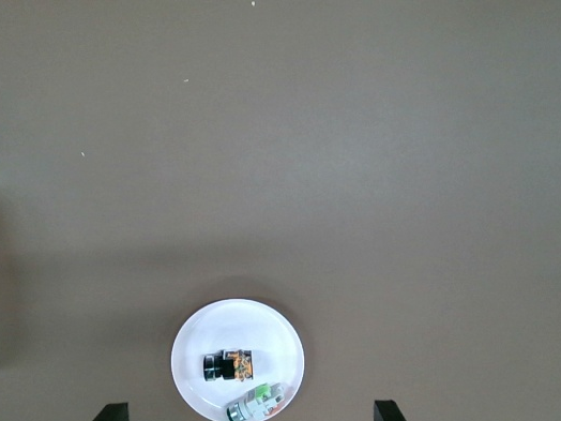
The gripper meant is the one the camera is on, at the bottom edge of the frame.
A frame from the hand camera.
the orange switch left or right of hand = left
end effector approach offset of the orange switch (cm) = 38.5
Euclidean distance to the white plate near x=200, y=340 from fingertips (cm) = 43.2
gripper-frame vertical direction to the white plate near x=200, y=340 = down
